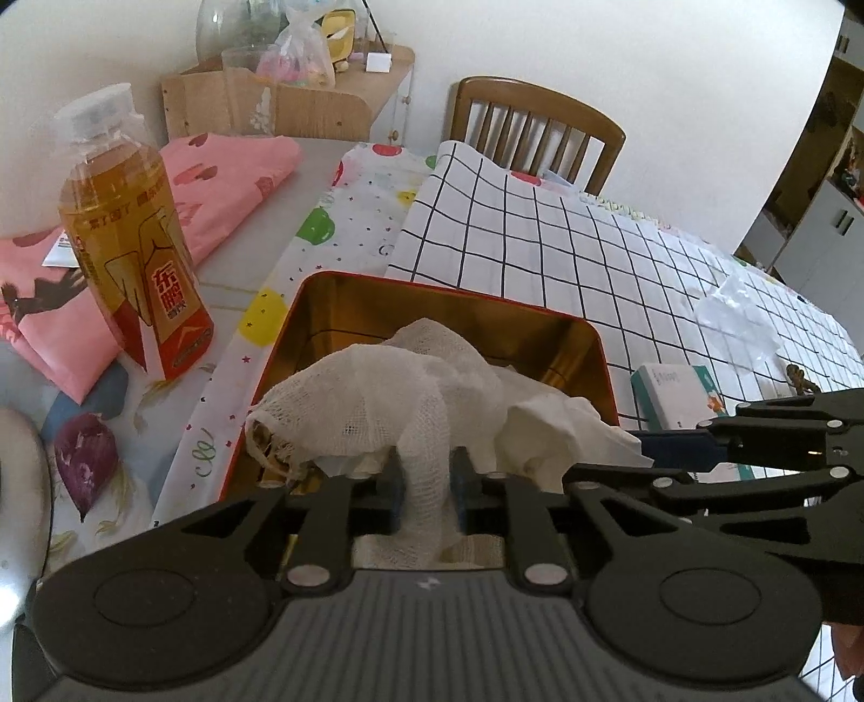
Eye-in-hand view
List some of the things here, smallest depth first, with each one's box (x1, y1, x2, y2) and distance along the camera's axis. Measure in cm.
brown rectangular box: [223, 272, 618, 494]; 24.8 cm
white green small box: [631, 364, 754, 482]; 27.2 cm
clear plastic bag: [693, 274, 781, 369]; 38.3 cm
clear plastic bag: [256, 2, 337, 87]; 47.1 cm
wooden cabinet: [161, 45, 415, 145]; 47.3 cm
brown wooden chair: [450, 77, 625, 195]; 86.9 cm

